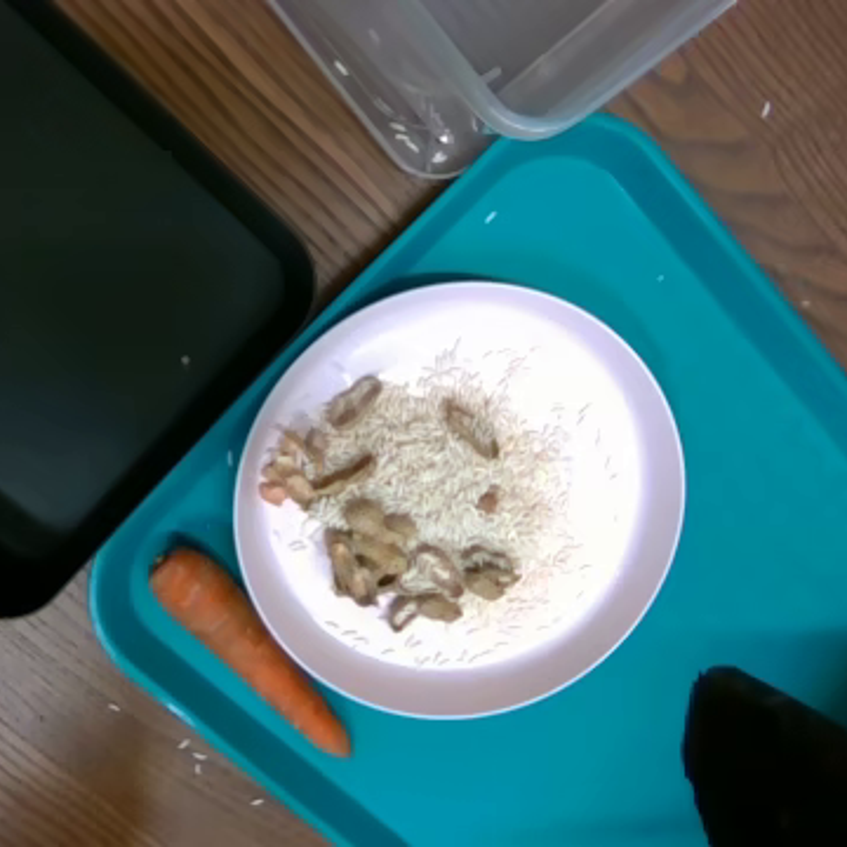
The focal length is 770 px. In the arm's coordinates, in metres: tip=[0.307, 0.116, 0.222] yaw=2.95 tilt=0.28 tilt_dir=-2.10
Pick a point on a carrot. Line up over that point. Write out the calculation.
Carrot: pixel (198, 596)
Where the gripper would land: (271, 408)
Offset right in the image ≈ -0.029 m
Offset up in the image ≈ -0.075 m
Image right, in the arm's axes = (cos(yaw), sin(yaw)) = (cos(2.95), sin(2.95)) = (-0.982, 0.190)
Image up, in the arm's axes = (-sin(yaw), cos(yaw)) = (-0.190, -0.982)
Move = offset right * image right + offset up * image up = -0.029 * (-0.982, 0.190) + (-0.075) * (-0.190, -0.982) = (0.043, 0.068) m
Target = tip + move = (0.307, 0.116) + (0.043, 0.068) = (0.350, 0.184) m
Distance to move = sqrt(0.043^2 + 0.068^2) = 0.080 m
Already lined up (within 0.02 m)? 0.080 >= 0.02, so no
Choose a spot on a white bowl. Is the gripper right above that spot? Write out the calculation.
White bowl: pixel (587, 391)
Where the gripper would land: (271, 408)
Offset right in the image ≈ 0.132 m
Offset up in the image ≈ 0.005 m
Image right, in the arm's axes = (cos(yaw), sin(yaw)) = (cos(2.95), sin(2.95)) = (-0.982, 0.190)
Image up, in the arm's axes = (-sin(yaw), cos(yaw)) = (-0.190, -0.982)
Move = offset right * image right + offset up * image up = 0.132 * (-0.982, 0.190) + 0.005 * (-0.190, -0.982) = (-0.131, 0.020) m
Target = tip + move = (0.307, 0.116) + (-0.131, 0.020) = (0.176, 0.136) m
Distance to move = sqrt((-0.131)^2 + 0.020^2) = 0.133 m
Lined up (within 0.02 m)? 0.133 >= 0.02, so no
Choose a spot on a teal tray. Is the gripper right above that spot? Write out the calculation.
Teal tray: pixel (843, 591)
Where the gripper would land: (271, 408)
Offset right in the image ≈ 0.268 m
Offset up in the image ≈ -0.091 m
Image right, in the arm's axes = (cos(yaw), sin(yaw)) = (cos(2.95), sin(2.95)) = (-0.982, 0.190)
Image up, in the arm's axes = (-sin(yaw), cos(yaw)) = (-0.190, -0.982)
Move = offset right * image right + offset up * image up = 0.268 * (-0.982, 0.190) + (-0.091) * (-0.190, -0.982) = (-0.246, 0.140) m
Target = tip + move = (0.307, 0.116) + (-0.246, 0.140) = (0.061, 0.256) m
Distance to move = sqrt((-0.246)^2 + 0.140^2) = 0.283 m
Lined up (within 0.02 m)? 0.283 >= 0.02, so no
